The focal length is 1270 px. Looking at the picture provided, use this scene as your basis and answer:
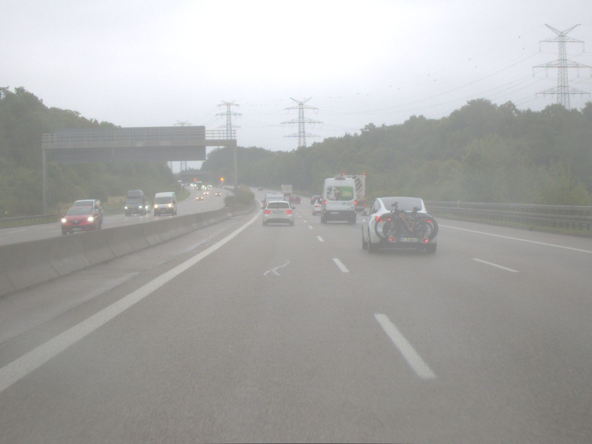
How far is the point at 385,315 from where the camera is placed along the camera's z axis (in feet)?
54.5

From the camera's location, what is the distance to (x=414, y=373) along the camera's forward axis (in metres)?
11.1

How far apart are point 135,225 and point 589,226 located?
84.5 ft

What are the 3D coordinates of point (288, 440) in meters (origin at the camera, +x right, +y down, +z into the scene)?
(-0.05, 1.35, 7.88)

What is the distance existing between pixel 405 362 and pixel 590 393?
7.33 feet

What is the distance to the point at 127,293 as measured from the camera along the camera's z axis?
2026 centimetres

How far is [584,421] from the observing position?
8605mm

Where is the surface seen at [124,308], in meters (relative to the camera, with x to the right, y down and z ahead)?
(-2.40, 1.20, 17.72)

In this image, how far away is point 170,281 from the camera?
23.6 m

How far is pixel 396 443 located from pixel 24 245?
48.5 feet

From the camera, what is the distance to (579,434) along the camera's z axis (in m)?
8.24

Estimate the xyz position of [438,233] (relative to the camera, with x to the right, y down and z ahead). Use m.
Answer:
(3.79, 0.30, 33.77)

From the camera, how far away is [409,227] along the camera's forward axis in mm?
33418

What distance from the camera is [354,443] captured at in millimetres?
7989

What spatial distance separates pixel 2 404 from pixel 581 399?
14.4 ft

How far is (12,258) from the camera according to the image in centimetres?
2078

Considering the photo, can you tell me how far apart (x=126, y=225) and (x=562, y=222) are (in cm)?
3210

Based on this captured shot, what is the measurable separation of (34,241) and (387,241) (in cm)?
1349
